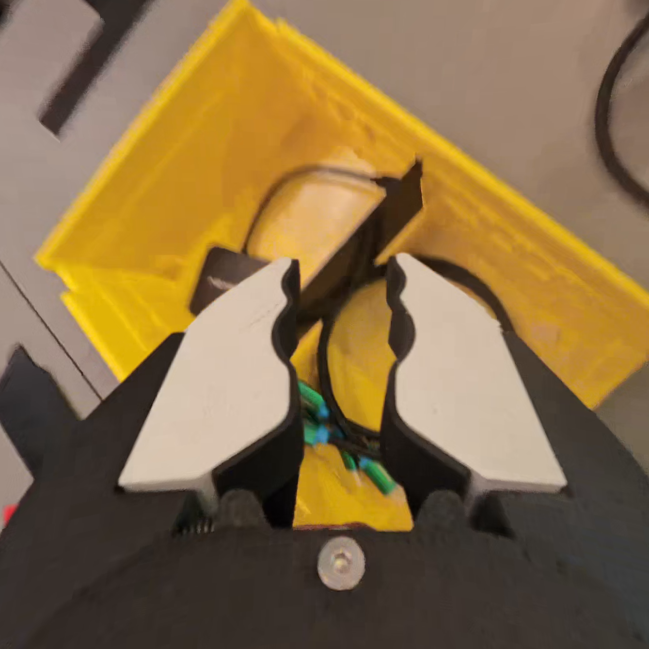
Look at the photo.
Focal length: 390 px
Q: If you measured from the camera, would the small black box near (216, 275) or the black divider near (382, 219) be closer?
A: black divider
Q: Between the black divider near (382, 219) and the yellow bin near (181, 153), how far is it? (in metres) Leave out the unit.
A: 0.149
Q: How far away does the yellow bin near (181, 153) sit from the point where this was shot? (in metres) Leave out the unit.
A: 0.264
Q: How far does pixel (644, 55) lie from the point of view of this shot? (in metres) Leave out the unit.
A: 0.228
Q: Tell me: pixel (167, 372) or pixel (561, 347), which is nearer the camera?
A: pixel (167, 372)
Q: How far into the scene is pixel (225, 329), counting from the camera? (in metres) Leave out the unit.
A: 0.095
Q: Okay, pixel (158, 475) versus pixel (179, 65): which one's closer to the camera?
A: pixel (158, 475)
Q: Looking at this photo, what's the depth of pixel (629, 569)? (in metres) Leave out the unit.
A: 0.053
